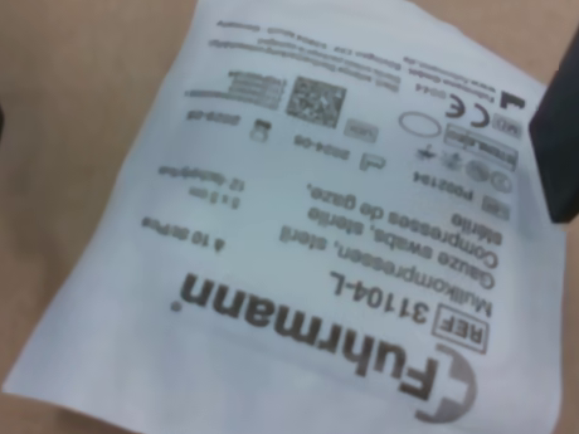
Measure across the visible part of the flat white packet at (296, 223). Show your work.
Actual size ≈ 7.0 cm
Edges: (124, 164), (560, 313)
Apparent size = sqrt((560 - 124)^2 + (313 - 164)^2) = 461 px
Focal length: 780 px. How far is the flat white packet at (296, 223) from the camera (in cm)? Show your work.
Depth = focal length * actual size / apparent size = 780 * 7.0 / 461 = 11.8 cm
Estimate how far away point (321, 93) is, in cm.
12.6
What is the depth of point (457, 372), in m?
0.107
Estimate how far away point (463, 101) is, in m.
0.127
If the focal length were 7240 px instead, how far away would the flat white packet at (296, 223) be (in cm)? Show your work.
Depth = focal length * actual size / apparent size = 7240 * 7.0 / 461 = 109.9 cm
